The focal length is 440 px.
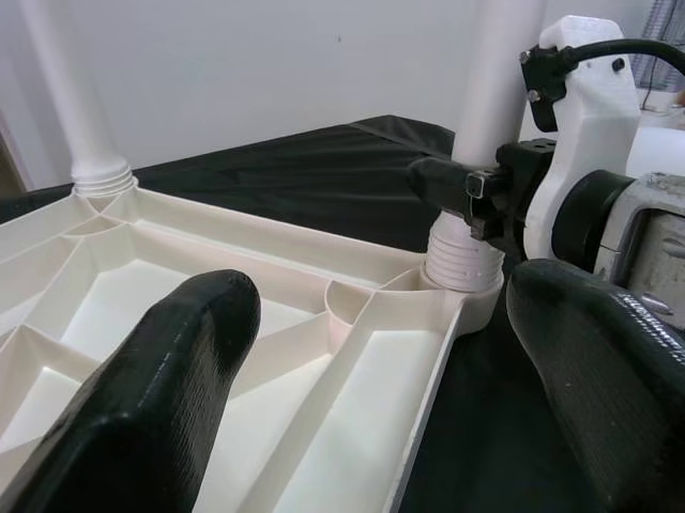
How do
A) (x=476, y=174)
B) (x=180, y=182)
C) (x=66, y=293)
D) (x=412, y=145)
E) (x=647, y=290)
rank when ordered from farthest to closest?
(x=412, y=145), (x=180, y=182), (x=66, y=293), (x=476, y=174), (x=647, y=290)

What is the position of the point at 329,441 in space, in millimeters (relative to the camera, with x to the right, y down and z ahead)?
(-8, 91, 212)

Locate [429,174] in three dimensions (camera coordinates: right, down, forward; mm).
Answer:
(51, -50, 268)

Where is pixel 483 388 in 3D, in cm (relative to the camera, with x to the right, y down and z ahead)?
(8.2, 7.9, 25.9)

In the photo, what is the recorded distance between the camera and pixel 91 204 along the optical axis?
0.381m

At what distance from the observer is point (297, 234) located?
0.350m

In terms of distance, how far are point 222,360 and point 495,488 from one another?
0.180 metres

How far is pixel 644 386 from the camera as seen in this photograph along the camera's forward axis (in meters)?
0.061

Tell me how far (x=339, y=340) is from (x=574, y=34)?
200 mm

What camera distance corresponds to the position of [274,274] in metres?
0.328

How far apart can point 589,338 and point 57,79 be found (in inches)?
15.62

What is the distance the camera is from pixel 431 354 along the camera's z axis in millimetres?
260

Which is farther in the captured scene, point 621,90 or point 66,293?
point 66,293

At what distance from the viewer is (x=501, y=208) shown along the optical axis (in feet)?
0.783

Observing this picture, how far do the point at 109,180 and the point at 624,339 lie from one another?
0.408 meters

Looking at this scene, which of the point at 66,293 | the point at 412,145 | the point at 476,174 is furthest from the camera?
the point at 412,145

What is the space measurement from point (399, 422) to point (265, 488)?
0.237 ft

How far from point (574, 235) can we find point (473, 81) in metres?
0.107

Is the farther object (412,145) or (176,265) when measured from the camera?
(412,145)

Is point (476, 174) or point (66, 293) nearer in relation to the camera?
point (476, 174)

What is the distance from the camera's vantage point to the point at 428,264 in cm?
29.8

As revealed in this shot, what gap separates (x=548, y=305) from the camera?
0.281 feet

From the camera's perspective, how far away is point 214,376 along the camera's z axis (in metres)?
0.077
